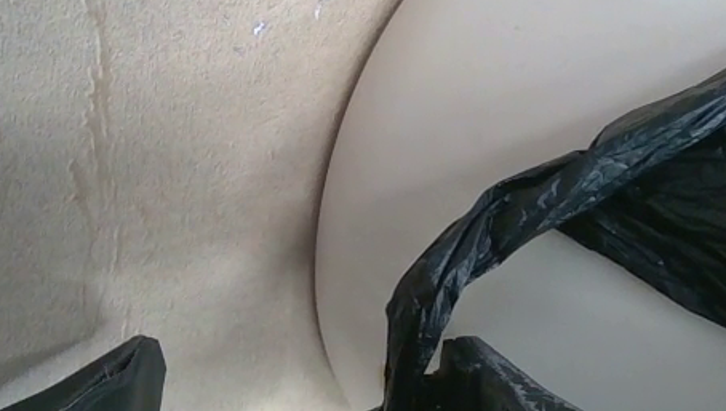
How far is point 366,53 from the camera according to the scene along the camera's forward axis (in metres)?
0.20

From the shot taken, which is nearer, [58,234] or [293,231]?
[58,234]

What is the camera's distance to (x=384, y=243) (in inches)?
6.63

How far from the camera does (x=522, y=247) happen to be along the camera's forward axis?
130mm

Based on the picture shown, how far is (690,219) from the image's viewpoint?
0.12 meters

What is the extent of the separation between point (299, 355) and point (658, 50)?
13.6cm

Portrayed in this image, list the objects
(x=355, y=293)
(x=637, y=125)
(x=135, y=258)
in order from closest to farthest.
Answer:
(x=637, y=125) < (x=135, y=258) < (x=355, y=293)

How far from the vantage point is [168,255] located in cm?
16.2

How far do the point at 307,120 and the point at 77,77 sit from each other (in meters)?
0.07

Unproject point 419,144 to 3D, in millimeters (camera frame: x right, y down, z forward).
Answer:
(13, -14, 161)

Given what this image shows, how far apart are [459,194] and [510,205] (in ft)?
0.08

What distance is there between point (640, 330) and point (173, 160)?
0.10m

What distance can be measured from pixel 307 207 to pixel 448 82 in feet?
0.19

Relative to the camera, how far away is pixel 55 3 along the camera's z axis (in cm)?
12.5

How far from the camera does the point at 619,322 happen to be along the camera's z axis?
124mm

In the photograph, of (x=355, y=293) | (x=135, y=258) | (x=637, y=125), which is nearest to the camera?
(x=637, y=125)

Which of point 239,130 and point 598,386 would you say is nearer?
point 598,386

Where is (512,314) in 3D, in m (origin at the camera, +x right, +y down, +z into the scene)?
(0.029, 0.021, 0.134)

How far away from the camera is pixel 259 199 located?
7.11 inches

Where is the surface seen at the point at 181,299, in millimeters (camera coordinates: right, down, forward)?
(-45, 24, 169)

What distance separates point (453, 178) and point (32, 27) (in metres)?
0.09

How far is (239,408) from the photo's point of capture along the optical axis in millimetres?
199
